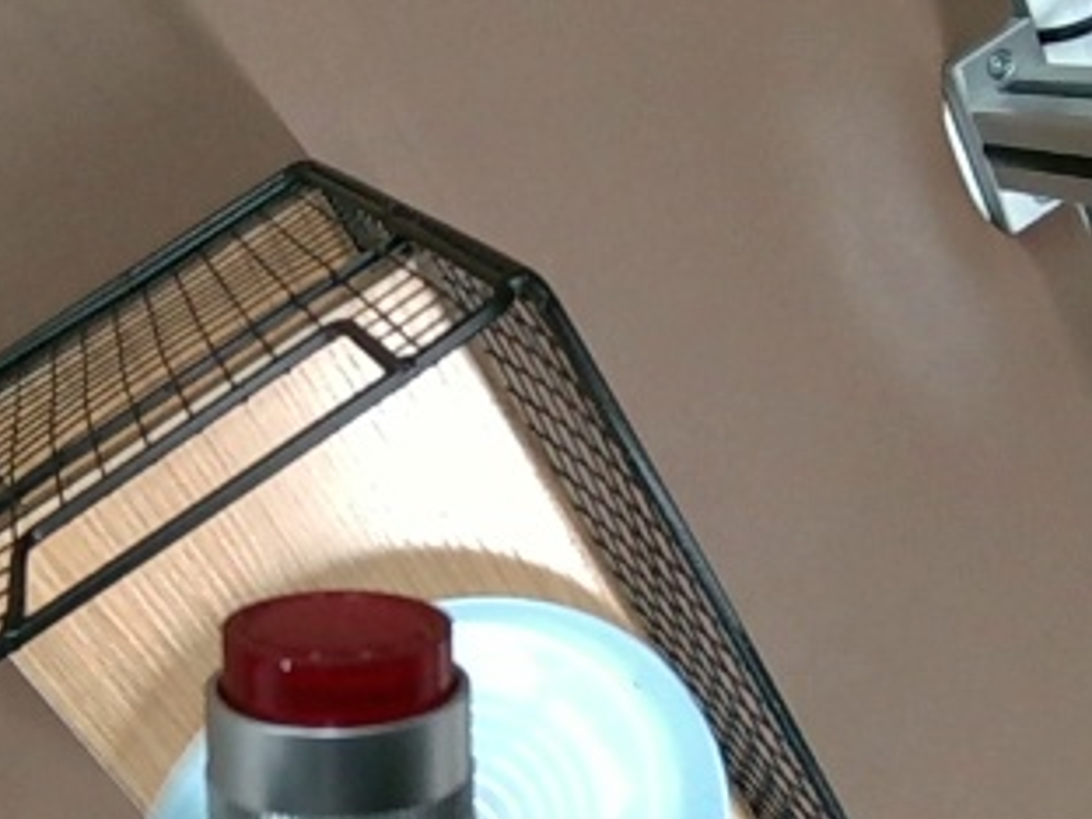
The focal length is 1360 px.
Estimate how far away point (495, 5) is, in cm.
49.7
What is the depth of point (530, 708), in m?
0.411
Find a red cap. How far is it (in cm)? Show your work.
Location: (320, 659)
Opposite edges: (225, 659), (453, 659)
Size in pixels = 453 - 225 = 228 px
Actual size ≈ 2.2 cm
Distance from the camera = focal length * actual size / size in pixels = 1360 * 2.2 / 228 = 13.1 cm
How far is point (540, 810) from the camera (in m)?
0.423
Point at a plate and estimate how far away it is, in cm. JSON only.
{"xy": [600, 764], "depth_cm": 42.3}
